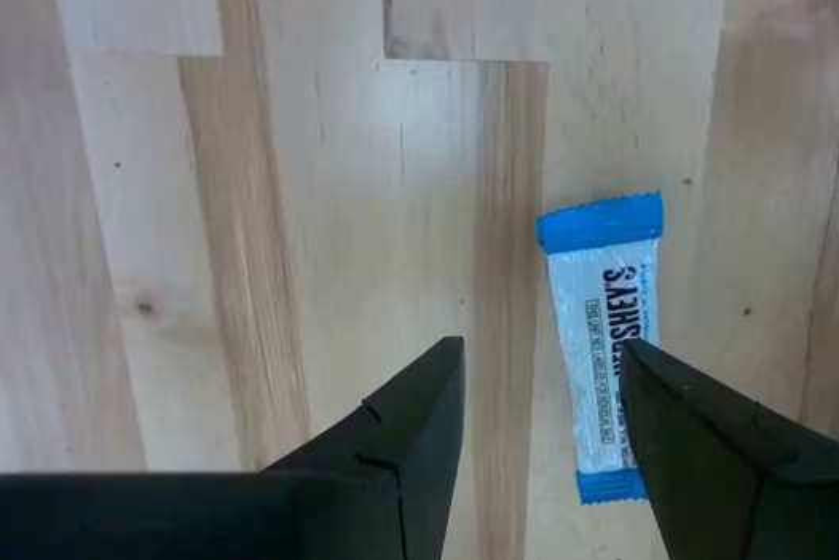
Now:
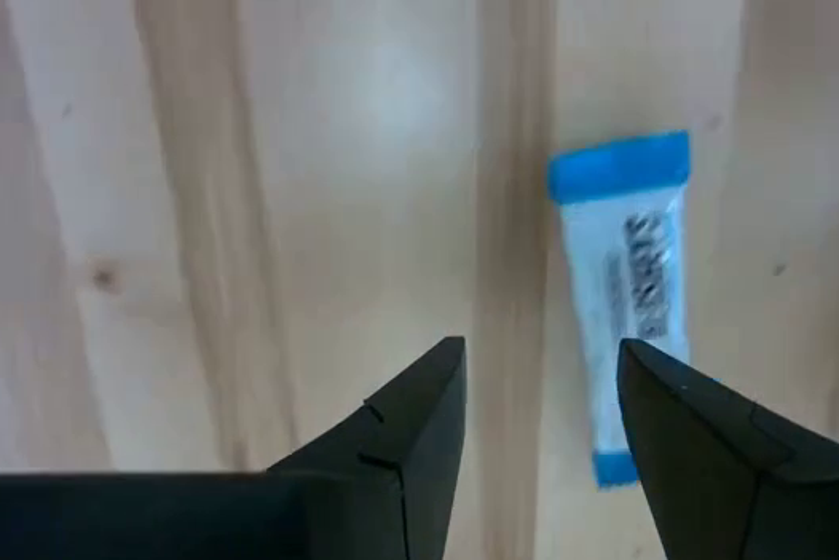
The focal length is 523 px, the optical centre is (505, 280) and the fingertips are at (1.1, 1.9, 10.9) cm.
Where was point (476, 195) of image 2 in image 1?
[473, 242]
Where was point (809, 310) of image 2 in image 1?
[775, 350]
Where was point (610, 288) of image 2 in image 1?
[591, 327]
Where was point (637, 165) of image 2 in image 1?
[615, 221]
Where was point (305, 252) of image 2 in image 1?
[321, 285]
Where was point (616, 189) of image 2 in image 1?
[597, 241]
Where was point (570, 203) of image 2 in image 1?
[556, 252]
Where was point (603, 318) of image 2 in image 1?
[585, 351]
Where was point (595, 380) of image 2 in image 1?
[578, 406]
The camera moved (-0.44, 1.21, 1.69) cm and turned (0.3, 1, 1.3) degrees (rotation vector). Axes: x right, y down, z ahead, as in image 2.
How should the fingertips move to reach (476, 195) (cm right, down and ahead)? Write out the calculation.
Same point in image 1: (473, 242)
Lens distortion: small
With the camera's turn undone = (473, 242) rotated by (-0.3, -1, -1.3) degrees = (463, 246)
Shift in y = 246 - 195 = 51 px
Pixels from centre = 246 - 280 = -34 px
Depth = (focal length * move down - pixels from centre * move ahead) / shift = (523 * 1.21 - (-34) * 1.69) / 51 = (632.83 - (-57.46)) / 51 = 690.29 / 51 = 13.5 cm
Right of the camera = (x - centre x) * depth / focal length = (476 - 505) * 13.5 / 523 = -0.7 cm
Down from the camera = (y - centre y) * depth / focal length = (195 - 280) * 13.5 / 523 = -2.2 cm
From the fingertips = (right, down, depth) - fingertips = (-0.7, -2.2, 13.5) - (1.1, 1.9, 10.9) = (-1.8, -4.1, 2.6) cm
If I closed now, would that point be between the fingertips? no
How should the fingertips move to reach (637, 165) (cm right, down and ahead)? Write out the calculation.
Same point in image 1: (615, 221)
Lens distortion: small
With the camera's turn undone = (615, 221) rotated by (-0.3, -1, -1.3) degrees = (604, 222)
Shift in y = 222 - 165 = 57 px
Pixels from centre = 222 - 280 = -58 px
Depth = (focal length * move down - pixels from centre * move ahead) / shift = (523 * 1.21 - (-58) * 1.69) / 57 = (632.83 - (-98.02)) / 57 = 730.85 / 57 = 12.8 cm
Right of the camera = (x - centre x) * depth / focal length = (637 - 505) * 12.8 / 523 = 3.2 cm
Down from the camera = (y - centre y) * depth / focal length = (165 - 280) * 12.8 / 523 = -2.8 cm
From the fingertips = (right, down, depth) - fingertips = (3.2, -2.8, 12.8) - (1.1, 1.9, 10.9) = (2.1, -4.7, 1.9) cm
If I closed now, would that point be between the fingertips? no
